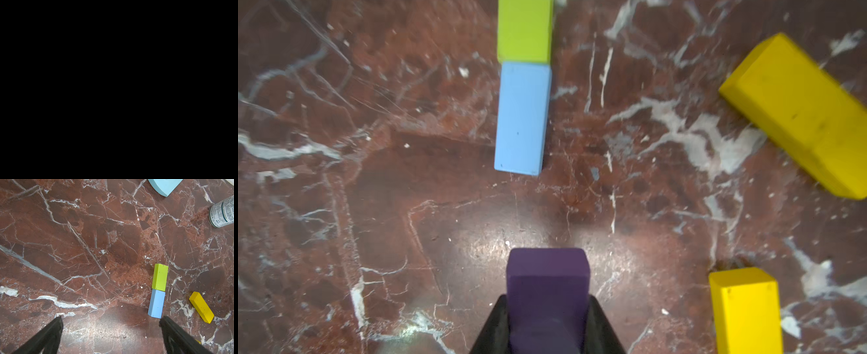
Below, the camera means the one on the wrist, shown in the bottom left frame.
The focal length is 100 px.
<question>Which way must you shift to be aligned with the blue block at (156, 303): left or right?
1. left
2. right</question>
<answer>2</answer>
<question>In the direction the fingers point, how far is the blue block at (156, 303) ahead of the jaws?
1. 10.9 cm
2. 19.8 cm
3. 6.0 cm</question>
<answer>1</answer>
